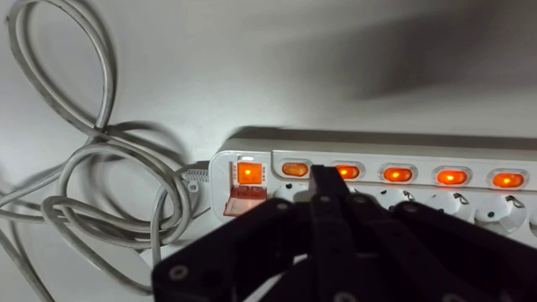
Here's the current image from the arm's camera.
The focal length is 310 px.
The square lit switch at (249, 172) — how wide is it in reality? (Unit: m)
0.022 m

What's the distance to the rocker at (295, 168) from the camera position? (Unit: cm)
26.1 cm

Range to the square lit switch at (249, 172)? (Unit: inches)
10.6 in

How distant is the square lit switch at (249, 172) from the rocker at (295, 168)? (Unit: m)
0.040 m

